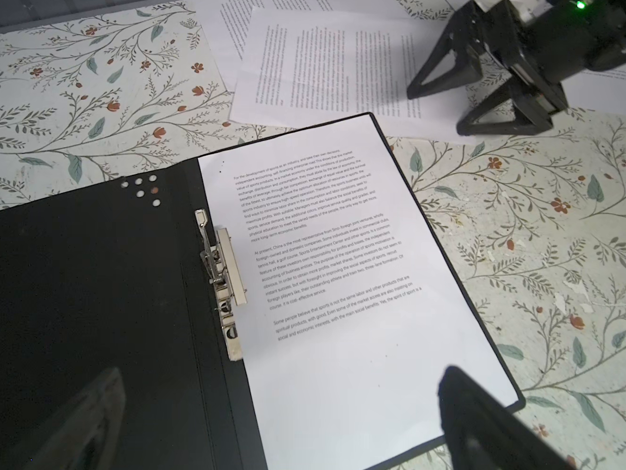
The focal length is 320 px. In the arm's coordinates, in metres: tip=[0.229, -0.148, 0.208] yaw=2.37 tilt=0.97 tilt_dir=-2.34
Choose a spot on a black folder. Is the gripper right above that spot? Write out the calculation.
Black folder: pixel (76, 373)
Going straight down, the gripper lands at: (277, 391)
Gap right in the image ≈ -0.170 m
Gap up in the image ≈ 0.013 m
Image right, in the arm's axes = (cos(yaw), sin(yaw)) = (cos(2.37), sin(2.37)) = (-0.717, 0.697)
Image up, in the arm's axes = (-sin(yaw), cos(yaw)) = (-0.697, -0.717)
Move = gap right × image right + gap up × image up = -0.170 × (-0.717, 0.697) + 0.013 × (-0.697, -0.717) = (0.113, -0.128) m
New position = tip + move = (0.229, -0.148) + (0.113, -0.128) = (0.342, -0.276) m
Length of the move = √(0.113² + (-0.128)²) = 0.171 m
Lined up (within 0.02 m)? 0.171 ≥ 0.02, so no
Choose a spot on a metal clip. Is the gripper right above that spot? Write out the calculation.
Metal clip: pixel (218, 257)
Going straight down, the gripper lands at: (277, 391)
Gap right in the image ≈ -0.057 m
Gap up in the image ≈ 0.105 m
Image right, in the arm's axes = (cos(yaw), sin(yaw)) = (cos(2.37), sin(2.37)) = (-0.717, 0.697)
Image up, in the arm's axes = (-sin(yaw), cos(yaw)) = (-0.697, -0.717)
Move = gap right × image right + gap up × image up = -0.057 × (-0.717, 0.697) + 0.105 × (-0.697, -0.717) = (-0.032, -0.115) m
New position = tip + move = (0.229, -0.148) + (-0.032, -0.115) = (0.197, -0.263) m
Length of the move = √((-0.032)² + (-0.115)²) = 0.119 m
Lined up (within 0.02 m)? 0.119 ≥ 0.02, so no
